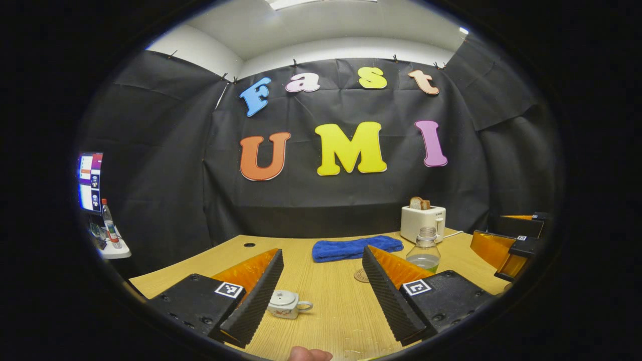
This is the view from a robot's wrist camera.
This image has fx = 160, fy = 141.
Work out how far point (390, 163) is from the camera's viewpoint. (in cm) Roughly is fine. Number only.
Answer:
69
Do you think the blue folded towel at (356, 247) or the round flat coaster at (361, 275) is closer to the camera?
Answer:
round flat coaster
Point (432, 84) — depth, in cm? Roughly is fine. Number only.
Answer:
65
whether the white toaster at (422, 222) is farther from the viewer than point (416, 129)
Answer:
no
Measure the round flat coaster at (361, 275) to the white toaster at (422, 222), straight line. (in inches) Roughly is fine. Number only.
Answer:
11
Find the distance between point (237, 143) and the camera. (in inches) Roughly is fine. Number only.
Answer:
32
